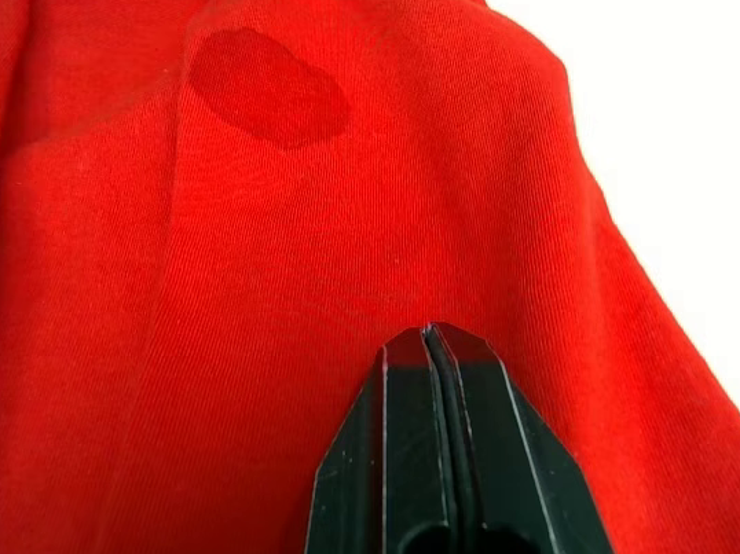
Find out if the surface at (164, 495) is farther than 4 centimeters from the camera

Yes

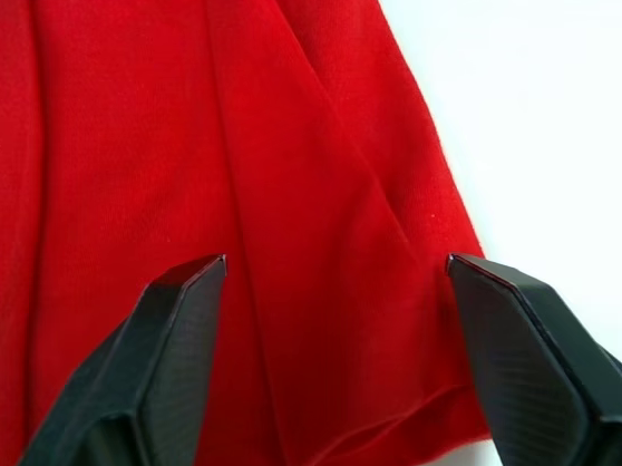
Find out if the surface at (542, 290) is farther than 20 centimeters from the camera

No

